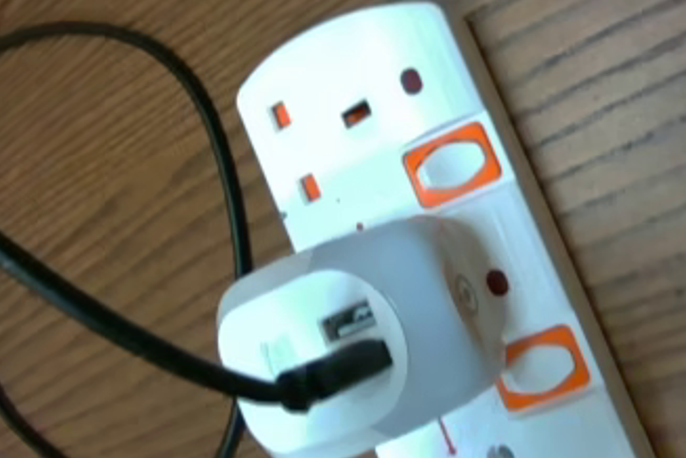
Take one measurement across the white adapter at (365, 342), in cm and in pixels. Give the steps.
Real size ≈ 4.6 cm
Edge pixels: (327, 241), (401, 433)
Size in pixels = √((401 − 327)² + (433 − 241)²) = 206 px
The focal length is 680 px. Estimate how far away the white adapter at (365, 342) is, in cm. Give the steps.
Depth = focal length × real size / size in pixels = 680 × 4.6 / 206 = 15.2 cm
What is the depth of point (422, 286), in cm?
14.3
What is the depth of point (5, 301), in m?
0.31
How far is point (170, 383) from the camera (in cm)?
26.2
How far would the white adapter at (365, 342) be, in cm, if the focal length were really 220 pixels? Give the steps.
Depth = focal length × real size / size in pixels = 220 × 4.6 / 206 = 4.9 cm
